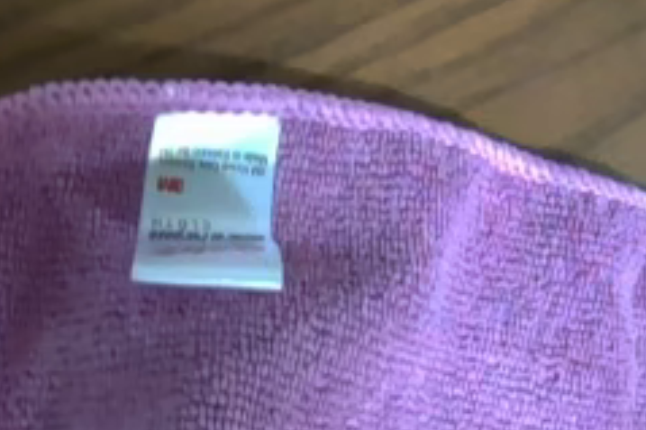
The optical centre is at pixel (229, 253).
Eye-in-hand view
Operator: Can you work out the 3D position of the white tag relative to the camera? Please use x right, y up, z forward and give the numbers in inches.
Robot: (-0.2, 0.0, 5.3)
